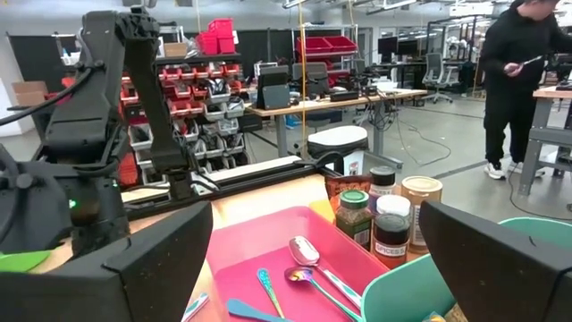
The gap between the jaw tips and the pink tray seen at x=248, y=245 is about 39.4 centimeters.
In the camera picture, the vertical way to aim at the green-lidded jar seen at x=352, y=215 is down.
The side of the gripper that the green-lidded jar seen at x=352, y=215 is on is the right.
In the pointing direction, the distance still to close between the jaws and the green-lidded jar seen at x=352, y=215 is 27.7 centimeters.
